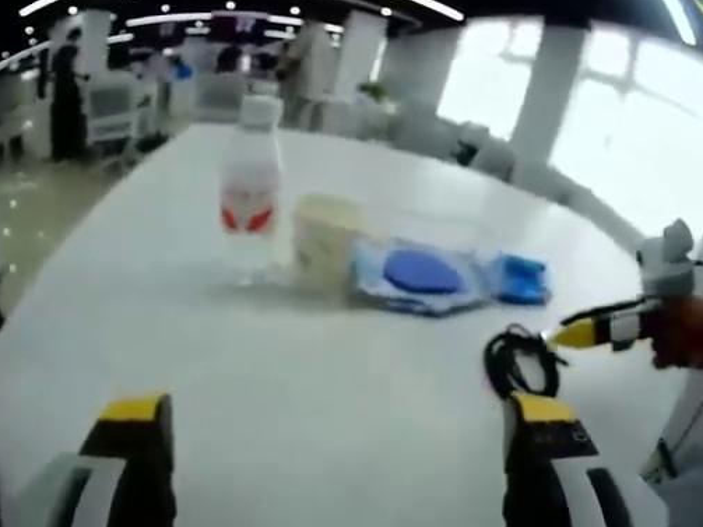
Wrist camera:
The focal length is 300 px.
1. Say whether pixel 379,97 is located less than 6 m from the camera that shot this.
Yes
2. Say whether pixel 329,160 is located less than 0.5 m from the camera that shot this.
No
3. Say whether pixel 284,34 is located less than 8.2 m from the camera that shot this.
Yes
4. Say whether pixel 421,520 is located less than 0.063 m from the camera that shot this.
No
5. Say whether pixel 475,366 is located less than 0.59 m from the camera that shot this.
Yes
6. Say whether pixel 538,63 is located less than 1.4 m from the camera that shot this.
No
